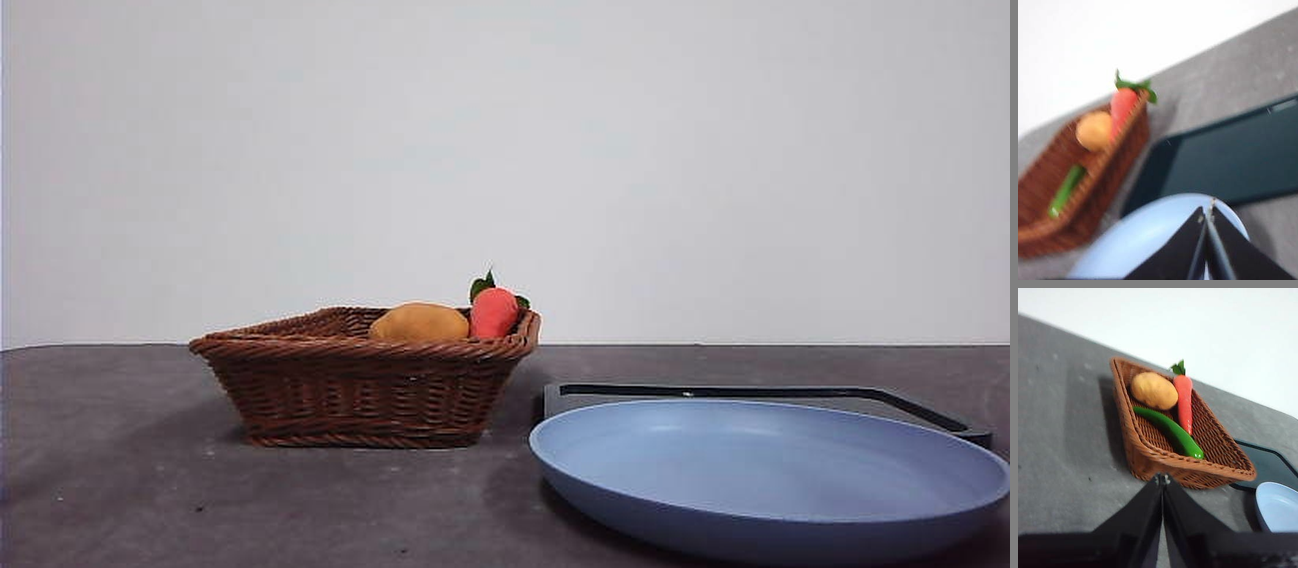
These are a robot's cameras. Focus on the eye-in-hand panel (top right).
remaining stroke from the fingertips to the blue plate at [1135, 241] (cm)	17.5
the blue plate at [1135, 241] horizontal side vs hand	left
